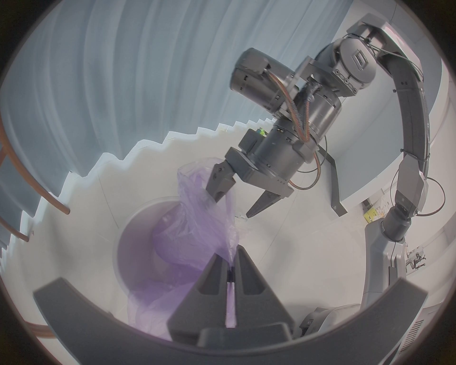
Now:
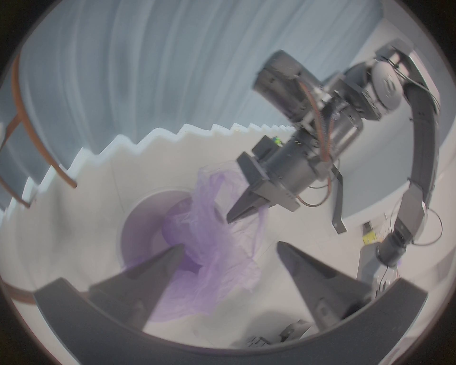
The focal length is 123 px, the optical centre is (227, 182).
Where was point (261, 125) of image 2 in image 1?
[247, 121]
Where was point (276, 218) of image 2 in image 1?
[275, 212]
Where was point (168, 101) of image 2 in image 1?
[148, 111]
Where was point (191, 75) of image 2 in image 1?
[167, 82]
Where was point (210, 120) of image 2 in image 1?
[194, 124]
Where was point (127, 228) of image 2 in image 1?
[122, 245]
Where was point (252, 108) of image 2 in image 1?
[234, 106]
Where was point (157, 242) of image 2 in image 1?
[158, 255]
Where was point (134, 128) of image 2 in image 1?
[118, 143]
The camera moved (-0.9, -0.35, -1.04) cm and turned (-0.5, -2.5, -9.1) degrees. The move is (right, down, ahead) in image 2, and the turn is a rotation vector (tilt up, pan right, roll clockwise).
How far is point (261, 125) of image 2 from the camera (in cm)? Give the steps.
Same point in image 1: (247, 121)
Lens distortion: too large to triangulate
Estimated depth: about 111.2 cm
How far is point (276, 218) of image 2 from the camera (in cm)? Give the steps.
Same point in image 1: (275, 212)
Lens distortion: small
Corrected for the turn = (275, 212) rotated by (0.5, 2.5, 9.1) degrees = (276, 219)
Parallax in y = 219 - 218 = 1 px, too small to triangulate
Estimated depth: about 63.8 cm
